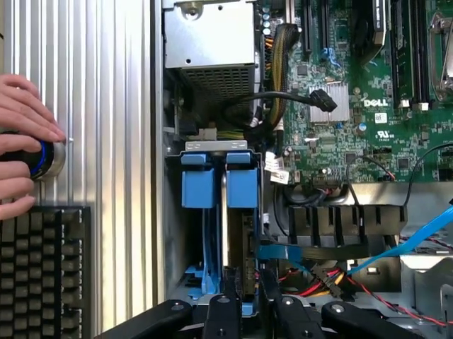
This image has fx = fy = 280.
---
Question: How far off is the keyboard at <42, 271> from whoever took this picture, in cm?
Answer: 33.9

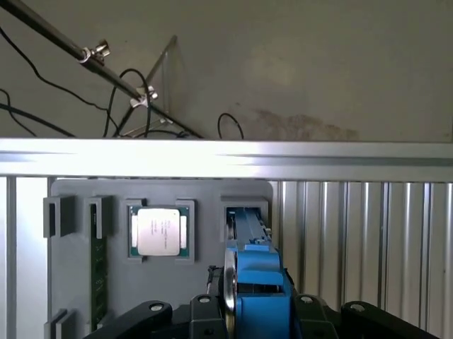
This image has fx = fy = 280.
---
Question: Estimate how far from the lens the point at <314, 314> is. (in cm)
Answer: 9.0

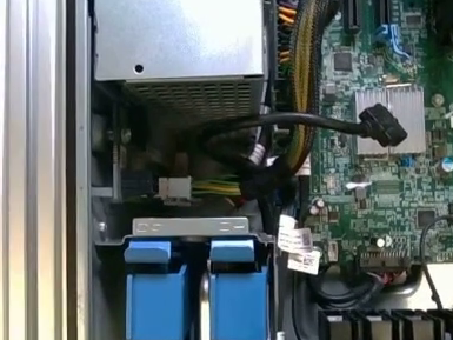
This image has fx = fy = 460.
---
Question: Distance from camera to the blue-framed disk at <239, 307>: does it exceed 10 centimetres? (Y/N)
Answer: Y.

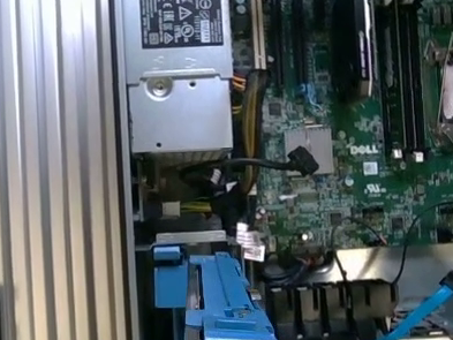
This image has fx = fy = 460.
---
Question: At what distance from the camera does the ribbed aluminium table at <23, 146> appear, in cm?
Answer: 43.6

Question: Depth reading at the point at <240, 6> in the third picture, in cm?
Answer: 17.3

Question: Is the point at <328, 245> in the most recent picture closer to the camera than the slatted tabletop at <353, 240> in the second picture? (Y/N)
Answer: N.

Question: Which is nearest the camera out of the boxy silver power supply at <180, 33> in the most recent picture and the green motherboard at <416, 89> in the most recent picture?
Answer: boxy silver power supply

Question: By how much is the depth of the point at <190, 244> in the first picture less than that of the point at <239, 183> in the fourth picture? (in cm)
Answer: 10.6

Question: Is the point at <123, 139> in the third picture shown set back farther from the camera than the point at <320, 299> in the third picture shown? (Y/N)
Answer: N.

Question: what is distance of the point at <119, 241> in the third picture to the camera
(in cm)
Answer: 17.7

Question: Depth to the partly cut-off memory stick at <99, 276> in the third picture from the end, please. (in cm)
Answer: 25.1

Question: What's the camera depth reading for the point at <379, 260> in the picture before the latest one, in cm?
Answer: 30.1

